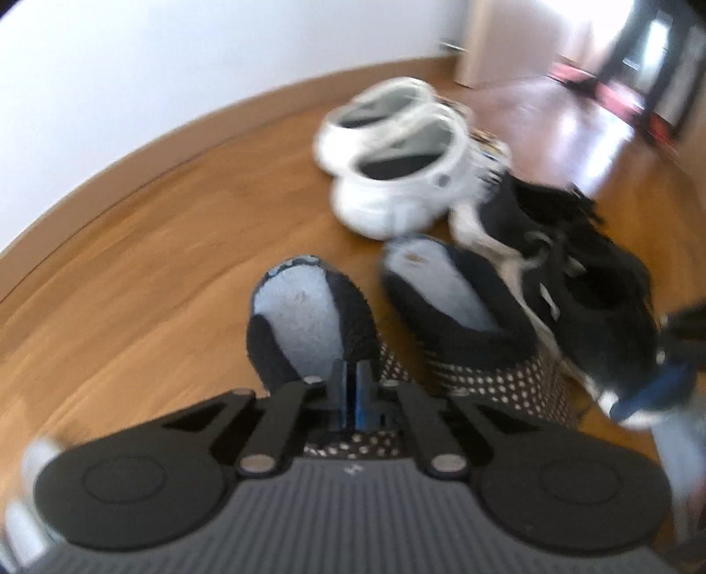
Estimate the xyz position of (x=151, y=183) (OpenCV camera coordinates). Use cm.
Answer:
(-28.9, -13.8, 37.3)

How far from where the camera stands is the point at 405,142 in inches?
13.57

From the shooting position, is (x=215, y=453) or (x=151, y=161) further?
(x=151, y=161)

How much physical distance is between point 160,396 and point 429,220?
0.316 metres

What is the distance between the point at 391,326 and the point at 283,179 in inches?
9.36

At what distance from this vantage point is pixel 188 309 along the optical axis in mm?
265

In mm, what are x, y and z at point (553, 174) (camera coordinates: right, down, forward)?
(350, -186, 453)

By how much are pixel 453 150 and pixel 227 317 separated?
28.4cm

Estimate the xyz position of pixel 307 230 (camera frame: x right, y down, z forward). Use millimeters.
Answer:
(-50, -54, 340)

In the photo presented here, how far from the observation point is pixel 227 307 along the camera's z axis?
272mm

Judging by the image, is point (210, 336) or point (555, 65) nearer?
point (210, 336)

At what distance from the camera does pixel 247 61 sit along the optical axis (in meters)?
0.386

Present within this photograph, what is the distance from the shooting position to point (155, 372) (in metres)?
0.221

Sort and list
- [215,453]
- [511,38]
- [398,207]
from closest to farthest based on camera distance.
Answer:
1. [215,453]
2. [398,207]
3. [511,38]

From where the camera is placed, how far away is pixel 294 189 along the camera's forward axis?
0.379 meters

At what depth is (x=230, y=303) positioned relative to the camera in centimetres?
27.4

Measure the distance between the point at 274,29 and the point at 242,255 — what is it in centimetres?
37.3

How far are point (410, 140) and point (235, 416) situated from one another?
0.350 m

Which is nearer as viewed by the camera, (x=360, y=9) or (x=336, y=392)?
(x=336, y=392)

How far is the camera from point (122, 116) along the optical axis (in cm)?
30.3

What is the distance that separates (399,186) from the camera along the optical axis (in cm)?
30.6

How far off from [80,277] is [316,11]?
0.531 metres

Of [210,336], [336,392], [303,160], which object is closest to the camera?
[336,392]
